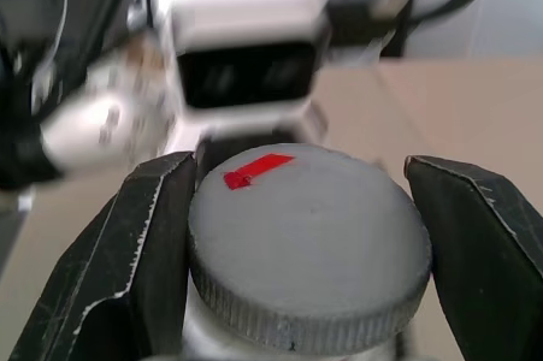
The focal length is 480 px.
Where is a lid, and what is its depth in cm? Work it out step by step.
Position in the image: (306, 241)
Endpoints: (189, 250), (430, 250)
Size in pixels = 430 - 189 = 241 px
True size ~ 4.4 cm
Distance = focal length * true size / size in pixels = 480 * 4.4 / 241 = 8.8 cm
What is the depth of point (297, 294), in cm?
7.9
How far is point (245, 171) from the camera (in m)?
0.10
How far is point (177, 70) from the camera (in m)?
0.14
